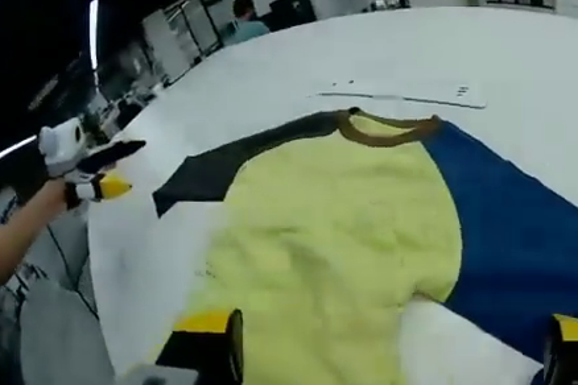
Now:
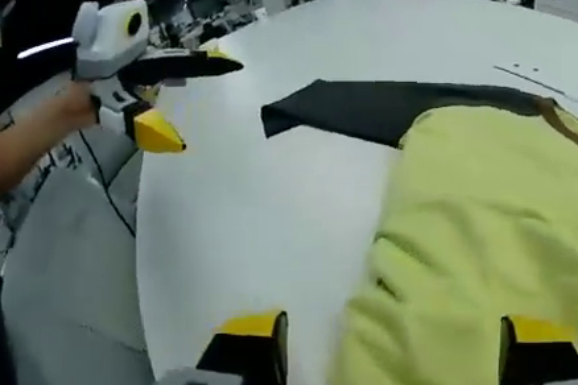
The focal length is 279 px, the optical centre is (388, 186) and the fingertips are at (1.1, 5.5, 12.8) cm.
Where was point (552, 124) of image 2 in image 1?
[344, 134]
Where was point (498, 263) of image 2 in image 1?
[262, 276]
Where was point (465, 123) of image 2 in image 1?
[269, 163]
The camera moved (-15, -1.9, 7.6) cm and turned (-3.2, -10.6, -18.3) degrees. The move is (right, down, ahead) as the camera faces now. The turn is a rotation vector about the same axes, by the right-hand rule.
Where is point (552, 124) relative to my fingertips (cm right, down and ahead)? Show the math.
Same point in image 1: (344, 134)
Lens distortion: too large to triangulate
Estimated depth ≈ 26.6 cm
Right of the camera ≈ 18.2 cm
Down from the camera ≈ -6.9 cm
Offset = (right, down, depth) - fingertips = (18.2, -6.9, 26.6) - (1.1, 5.5, 12.8) = (17.1, -12.4, 13.8) cm
Between the fingers? no
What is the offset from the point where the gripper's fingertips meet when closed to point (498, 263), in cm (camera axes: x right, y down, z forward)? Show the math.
Same point in image 1: (262, 276)
Lens distortion: too large to triangulate
Estimated depth ≈ 17.4 cm
Right of the camera ≈ 7.5 cm
Down from the camera ≈ 5.2 cm
Offset = (right, down, depth) - fingertips = (7.5, 5.2, 17.4) - (1.1, 5.5, 12.8) = (6.4, -0.3, 4.6) cm
Between the fingers? no
